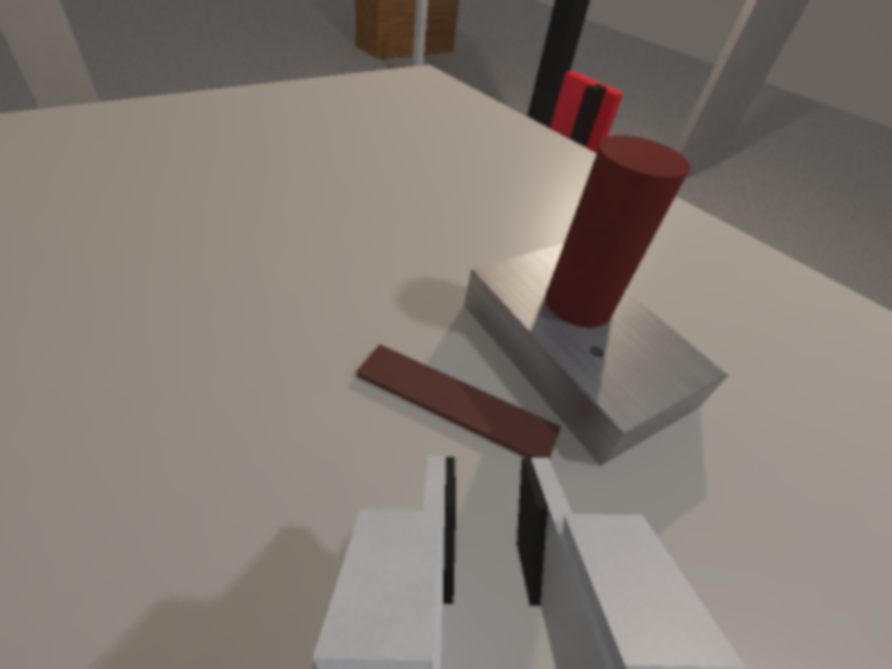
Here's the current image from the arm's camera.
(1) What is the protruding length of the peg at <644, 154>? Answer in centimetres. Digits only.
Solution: 6.9
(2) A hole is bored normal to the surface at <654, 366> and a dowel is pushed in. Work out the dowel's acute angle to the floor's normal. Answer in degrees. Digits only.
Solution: 0
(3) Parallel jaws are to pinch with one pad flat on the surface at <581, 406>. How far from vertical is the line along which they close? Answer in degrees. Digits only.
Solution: 90
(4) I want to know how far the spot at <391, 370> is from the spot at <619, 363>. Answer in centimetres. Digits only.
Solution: 9.3
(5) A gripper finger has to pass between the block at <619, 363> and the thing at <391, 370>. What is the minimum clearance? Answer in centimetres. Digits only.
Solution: 0.4
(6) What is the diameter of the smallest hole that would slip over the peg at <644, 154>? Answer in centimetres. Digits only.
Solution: 3.1
